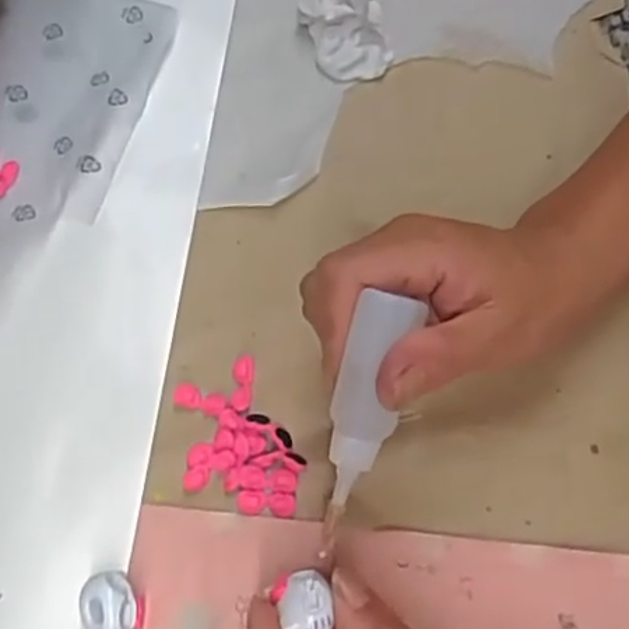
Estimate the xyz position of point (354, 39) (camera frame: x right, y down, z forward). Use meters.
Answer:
(0.021, -0.145, 0.419)

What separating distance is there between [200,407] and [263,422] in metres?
0.030

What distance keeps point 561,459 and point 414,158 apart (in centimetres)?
15.7

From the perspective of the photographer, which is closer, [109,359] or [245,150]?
[109,359]

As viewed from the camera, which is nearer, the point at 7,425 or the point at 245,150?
the point at 7,425

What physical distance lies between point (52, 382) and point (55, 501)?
0.049m

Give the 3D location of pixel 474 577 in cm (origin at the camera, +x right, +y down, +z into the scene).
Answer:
(6.4, 10.4, 33.7)

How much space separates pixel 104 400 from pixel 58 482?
0.038m

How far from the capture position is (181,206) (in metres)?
0.405

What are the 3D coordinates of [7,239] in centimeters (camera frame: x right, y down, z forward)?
(-14.0, -3.5, 37.9)

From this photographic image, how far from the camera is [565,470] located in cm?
34.7

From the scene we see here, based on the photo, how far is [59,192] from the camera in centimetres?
39.3

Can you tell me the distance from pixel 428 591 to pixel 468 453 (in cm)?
5.6

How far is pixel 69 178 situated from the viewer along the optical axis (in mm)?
395

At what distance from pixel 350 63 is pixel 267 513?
227 mm

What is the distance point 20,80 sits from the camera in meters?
0.419

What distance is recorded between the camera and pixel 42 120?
0.407 meters

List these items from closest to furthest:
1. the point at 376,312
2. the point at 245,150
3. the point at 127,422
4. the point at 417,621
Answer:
the point at 376,312
the point at 417,621
the point at 127,422
the point at 245,150

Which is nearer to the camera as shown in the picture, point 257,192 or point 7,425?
point 7,425

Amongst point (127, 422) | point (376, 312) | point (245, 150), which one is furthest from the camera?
point (245, 150)

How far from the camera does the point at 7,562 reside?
34.9 cm

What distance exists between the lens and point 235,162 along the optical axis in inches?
16.08

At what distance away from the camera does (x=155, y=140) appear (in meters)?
0.410
